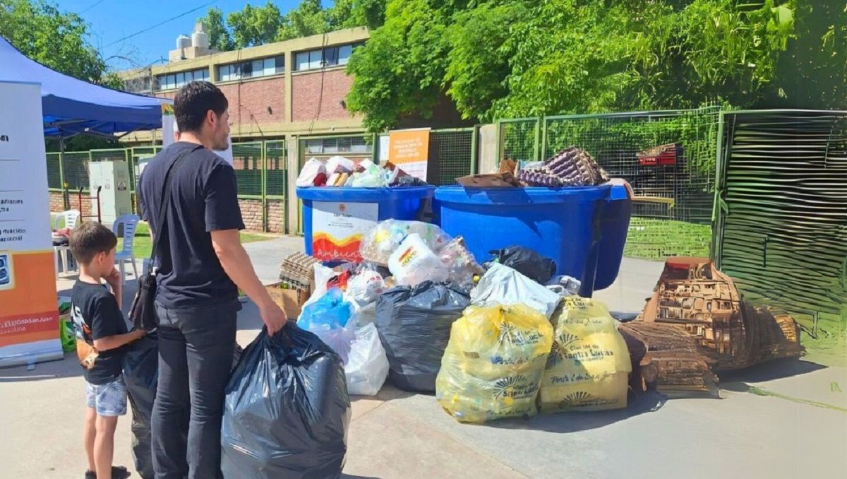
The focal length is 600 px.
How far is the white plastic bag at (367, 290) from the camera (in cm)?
436.7
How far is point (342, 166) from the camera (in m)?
5.367
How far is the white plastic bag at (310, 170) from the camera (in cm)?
536.3
